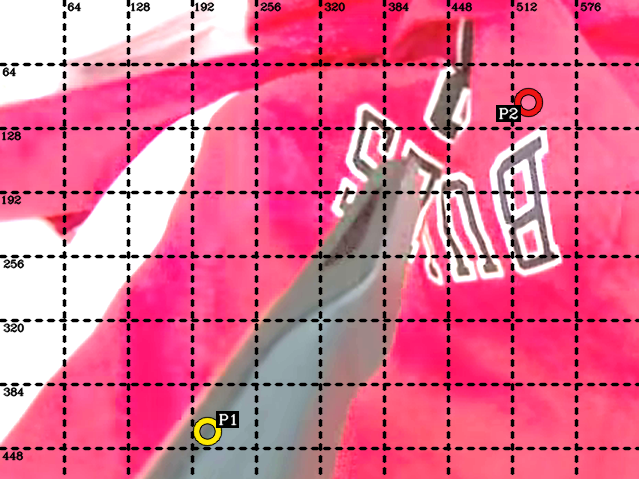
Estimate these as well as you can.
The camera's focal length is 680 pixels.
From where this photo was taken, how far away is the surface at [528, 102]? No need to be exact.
I'd say 11 cm.
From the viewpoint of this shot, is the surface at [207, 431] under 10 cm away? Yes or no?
yes
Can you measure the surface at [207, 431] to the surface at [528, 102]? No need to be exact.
It comes to 8 cm.
